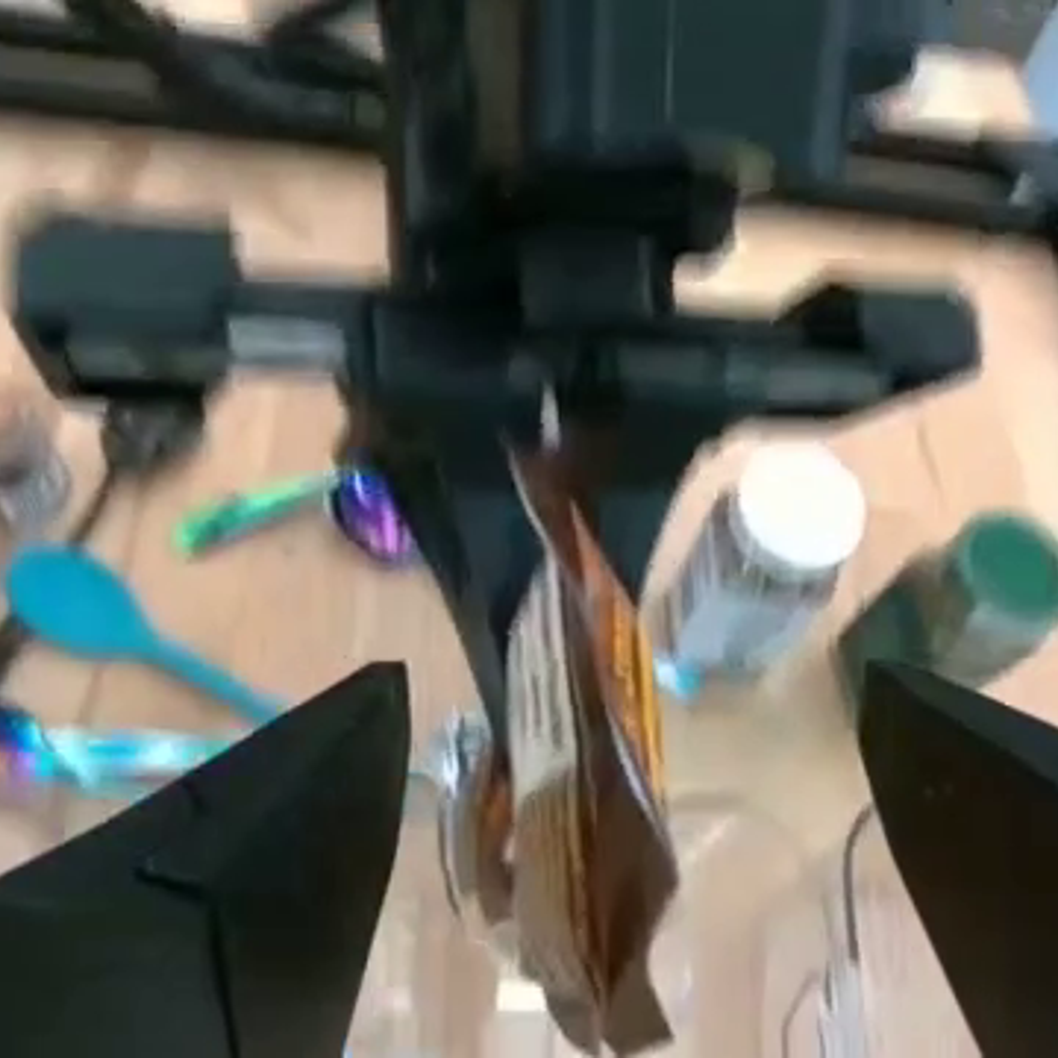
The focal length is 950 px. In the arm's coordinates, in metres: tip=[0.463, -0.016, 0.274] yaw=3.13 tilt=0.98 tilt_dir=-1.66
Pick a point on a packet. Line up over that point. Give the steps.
Packet: at (580, 733)
Where the gripper would land: (596, 769)
Gap right in the picture ≈ -0.002 m
Gap up in the picture ≈ 0.006 m
Picture right, in the arm's axes = (cos(yaw), sin(yaw)) = (cos(3.13), sin(3.13)) = (-1.000, 0.012)
Picture up, in the arm's axes = (-sin(yaw), cos(yaw)) = (-0.012, -1.000)
Move = gap right · picture right + gap up · picture up = -0.002 · (-1.000, 0.012) + 0.006 · (-0.012, -1.000) = (0.002, -0.006) m
Goal = tip + move = (0.463, -0.016) + (0.002, -0.006) = (0.465, -0.022) m
Length of the move = √(0.002² + (-0.006)²) = 0.006 m
Lined up to begin with (within 0.02 m)? 0.006 < 0.02, so yes
